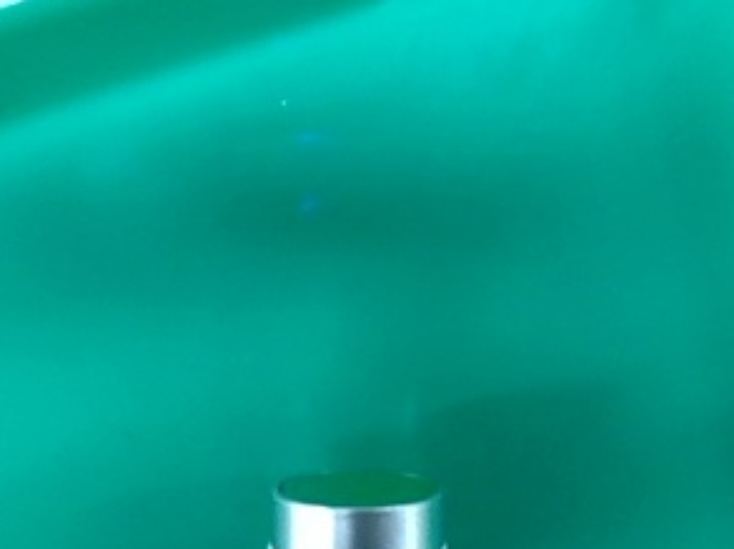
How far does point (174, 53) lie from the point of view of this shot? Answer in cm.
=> Close to 16.1 cm.
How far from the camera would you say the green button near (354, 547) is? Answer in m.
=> 0.136 m.
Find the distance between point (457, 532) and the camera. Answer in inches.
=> I'd say 7.2 in.
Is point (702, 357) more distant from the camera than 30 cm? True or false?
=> False
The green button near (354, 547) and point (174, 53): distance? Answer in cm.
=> About 8.3 cm apart.
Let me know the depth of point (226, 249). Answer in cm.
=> Depth: 17.2 cm.
